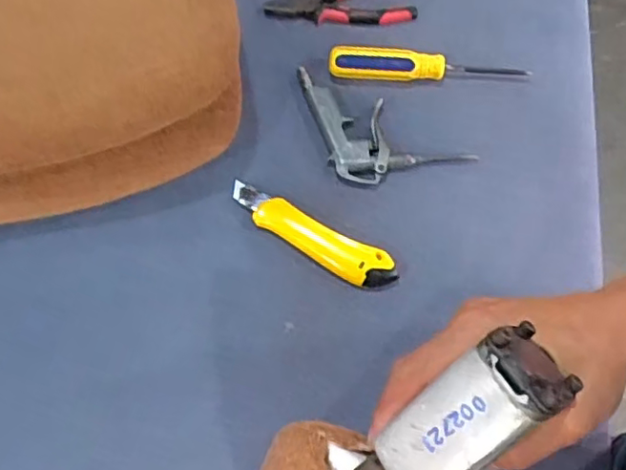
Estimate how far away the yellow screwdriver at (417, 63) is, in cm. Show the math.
Opposite edges: (328, 63), (530, 73)
True size across the line of sight ≈ 20.2 cm
Apparent size = sqrt((530 - 328)^2 + (73 - 63)^2) = 202 px
Focal length ≈ 610 px
Depth = focal length * true size / apparent size = 610 * 20.2 / 202 = 61.0 cm
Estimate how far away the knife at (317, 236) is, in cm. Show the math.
Opposite edges: (232, 196), (395, 281)
True size across the line of sight ≈ 16.8 cm
Apparent size = sqrt((395 - 232)^2 + (281 - 196)^2) = 184 px
Depth = focal length * true size / apparent size = 610 * 16.8 / 184 = 55.7 cm
